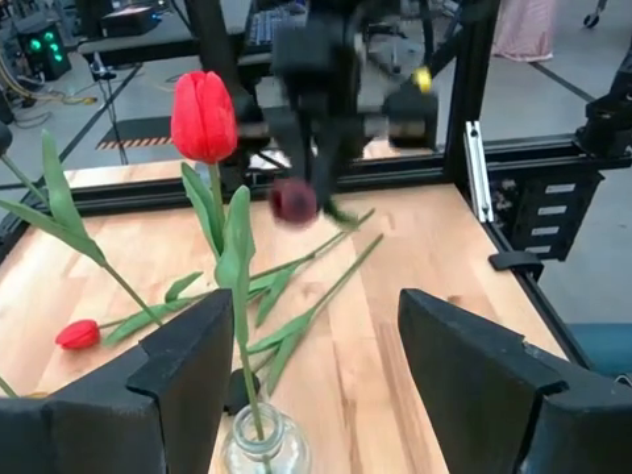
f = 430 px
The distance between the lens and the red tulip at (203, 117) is 9 inches.
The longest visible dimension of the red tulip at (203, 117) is 2 inches.
